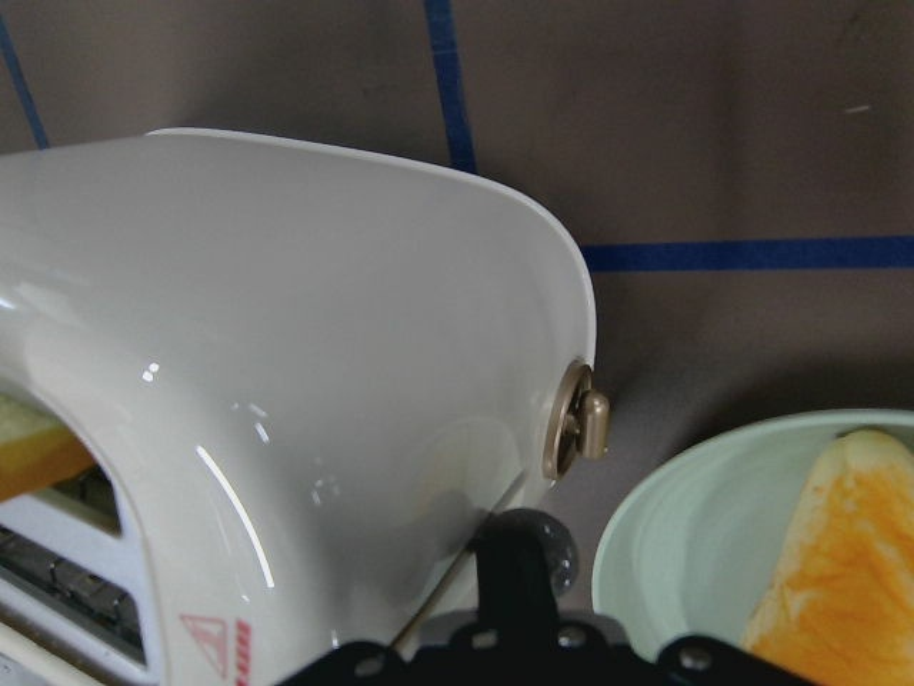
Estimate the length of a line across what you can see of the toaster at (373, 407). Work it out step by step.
Physical size ≈ 15.1 cm
Edges: (34, 407), (607, 407)
Size in the image = 607 - 34 = 573 px
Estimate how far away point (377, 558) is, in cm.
12.8
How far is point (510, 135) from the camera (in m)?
0.23
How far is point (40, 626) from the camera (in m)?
0.18
